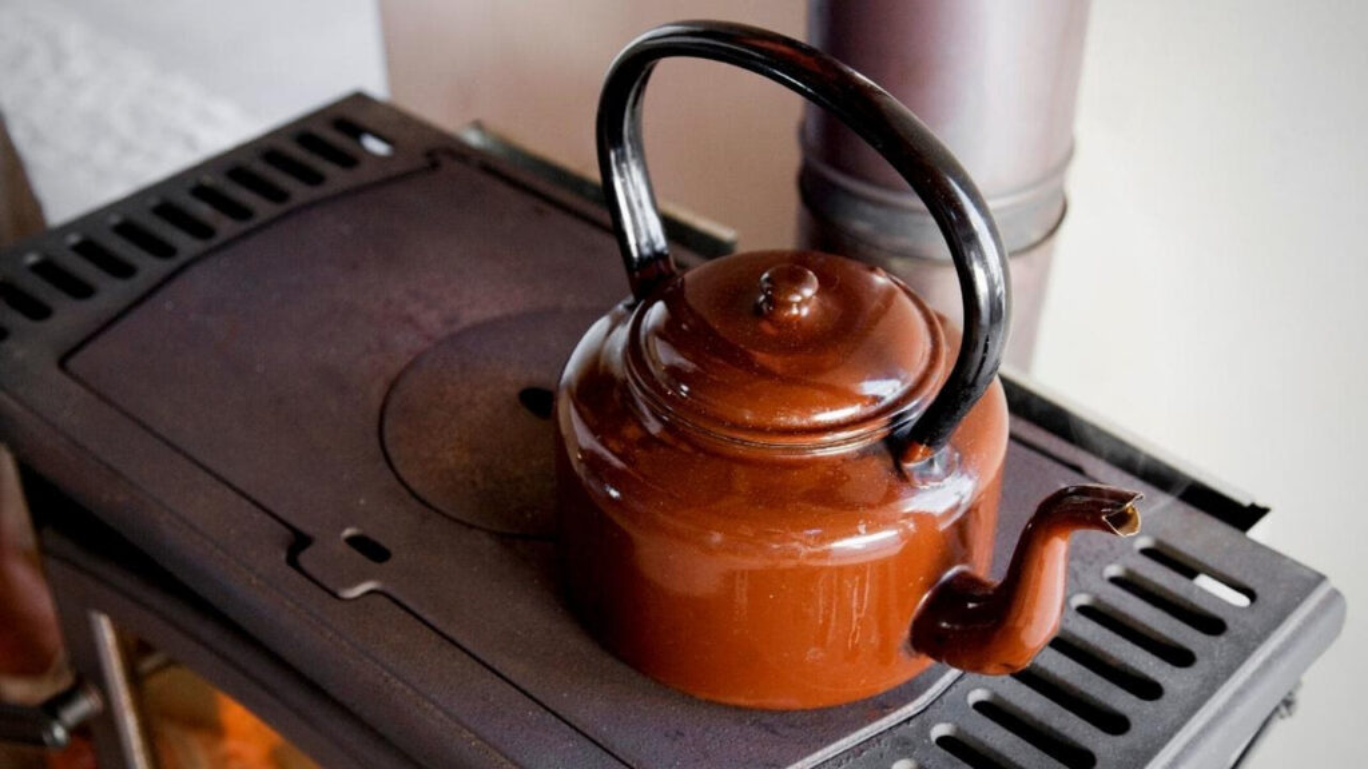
Estimate how far the curved black handle at pixel (861, 120) lies from the grate slot at pixel (1165, 601) in the physical scene. In mm, please. Just the number.
Answer: 281
From the camera's point of view, is the grate slot at pixel (1165, 601) or the brown enamel kettle at pixel (796, 438) farther away?
Answer: grate slot
Looking at this photo, what's the depth of the kettle lid at pixel (786, 347)? In mm, please. Just the number.
Answer: 799
Less than 600 mm between the lens and the kettle spout at pixel (1026, 588)? Answer yes or no.
Answer: No.
Which is closest to the camera between the curved black handle at pixel (861, 120) and the point at (1300, 18)?
Answer: curved black handle at pixel (861, 120)
Less than 1100 mm from the camera: is that where the point at (716, 525) is? Answer yes or no.
Answer: Yes.
Which is nearer to the camera, would you say: the point at (372, 385) or the point at (784, 402)?
Answer: point at (784, 402)
